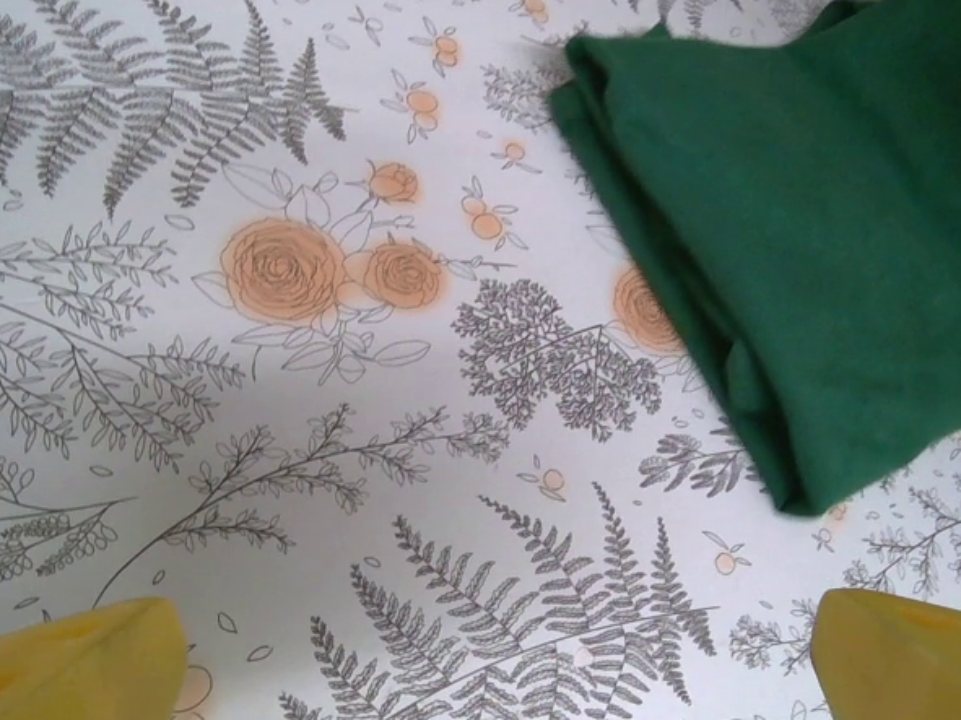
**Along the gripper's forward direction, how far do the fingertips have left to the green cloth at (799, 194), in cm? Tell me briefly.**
Roughly 22.6 cm ahead of the tips.

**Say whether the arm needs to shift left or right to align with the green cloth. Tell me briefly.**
The green cloth? right.

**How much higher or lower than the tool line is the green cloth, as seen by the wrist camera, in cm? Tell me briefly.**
Target offset 2.8 cm up.

